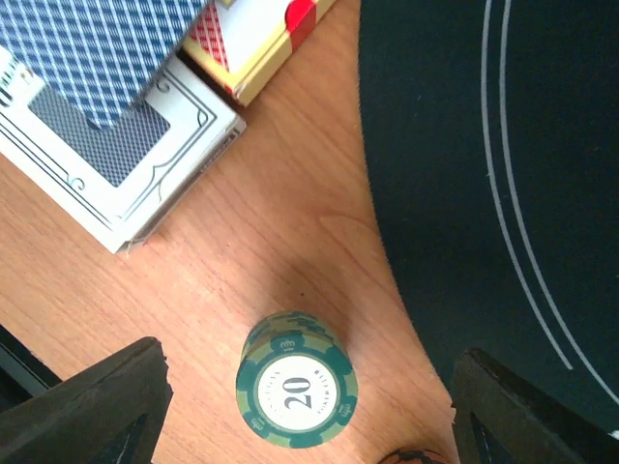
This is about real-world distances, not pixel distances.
As the crow flies, pixel (86, 179) to pixel (295, 38) is 3 inches.
The direct distance between pixel (228, 128) and pixel (196, 360) works out to 4 inches.
Between pixel (196, 360) and pixel (295, 38), the one that lies farther from the camera is pixel (196, 360).
The z-distance from the camera to pixel (228, 128) is 5 inches.
Between pixel (58, 319) and pixel (52, 186), the greater distance from the camera belongs to pixel (58, 319).
The camera's distance to pixel (86, 179) comes out to 5 inches.
